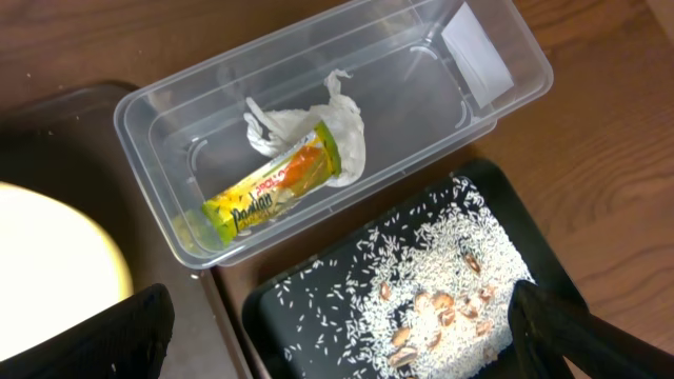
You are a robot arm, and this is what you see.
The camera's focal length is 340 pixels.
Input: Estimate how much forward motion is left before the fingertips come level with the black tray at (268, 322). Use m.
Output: 0.16 metres
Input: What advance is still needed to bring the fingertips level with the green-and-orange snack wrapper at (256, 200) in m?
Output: 0.20 metres
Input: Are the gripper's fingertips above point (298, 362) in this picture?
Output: Yes
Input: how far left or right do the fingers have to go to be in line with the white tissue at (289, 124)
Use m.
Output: Left 0.04 metres
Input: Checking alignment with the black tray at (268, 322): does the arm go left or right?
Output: Left
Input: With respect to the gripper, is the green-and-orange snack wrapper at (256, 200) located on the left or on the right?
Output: Left
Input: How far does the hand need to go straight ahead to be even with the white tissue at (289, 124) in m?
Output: 0.24 metres
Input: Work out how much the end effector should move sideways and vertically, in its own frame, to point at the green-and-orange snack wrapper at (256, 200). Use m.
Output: Left 0.07 metres, then down 0.07 metres
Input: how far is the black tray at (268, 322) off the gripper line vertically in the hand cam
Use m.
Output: Down 0.17 metres
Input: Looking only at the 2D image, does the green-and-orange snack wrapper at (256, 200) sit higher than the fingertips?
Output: Yes
